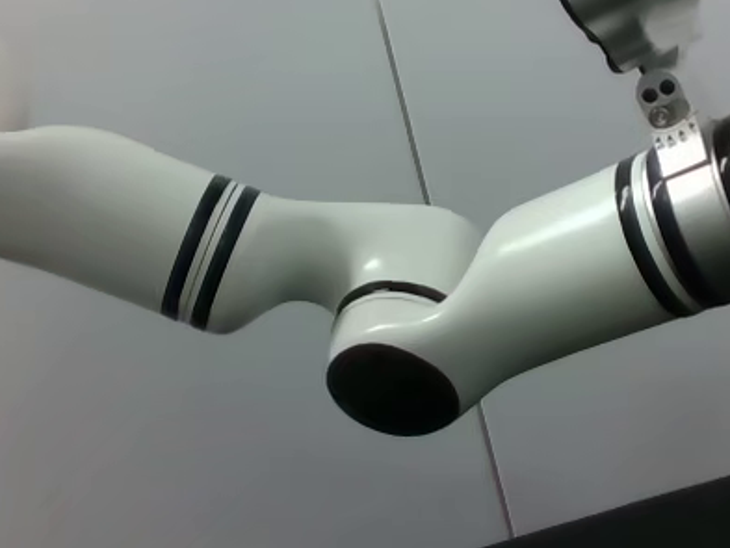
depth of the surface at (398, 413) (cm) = 44.1
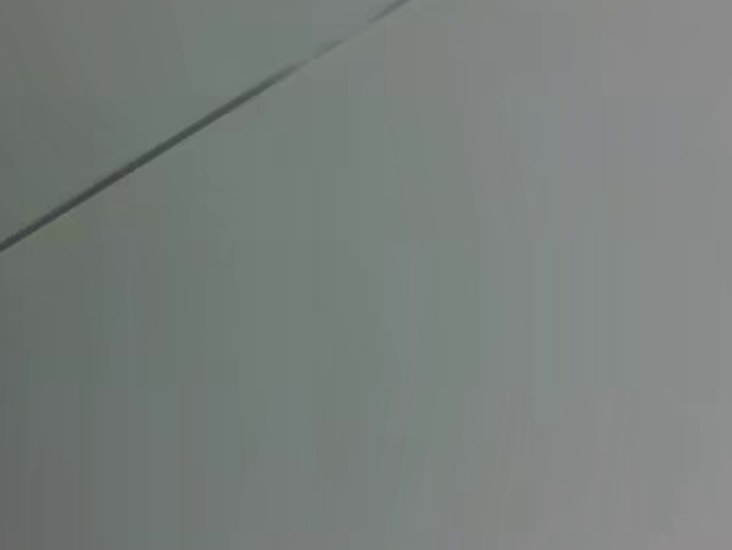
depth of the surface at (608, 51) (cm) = 61.2
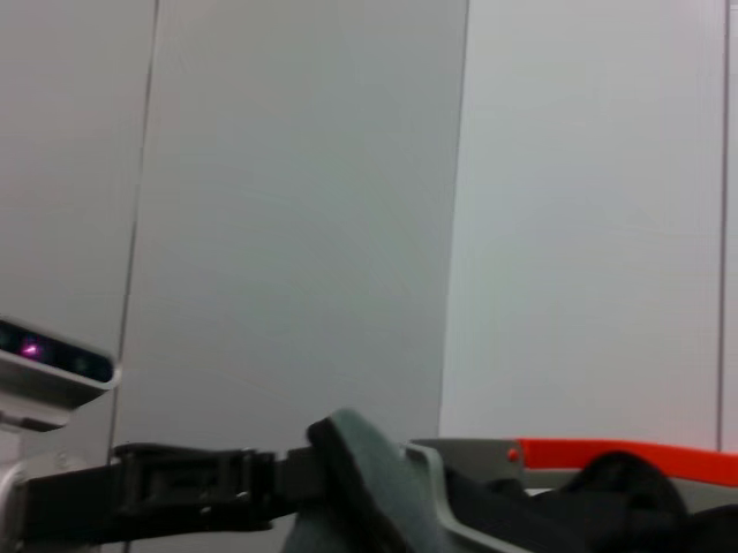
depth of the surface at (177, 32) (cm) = 72.0
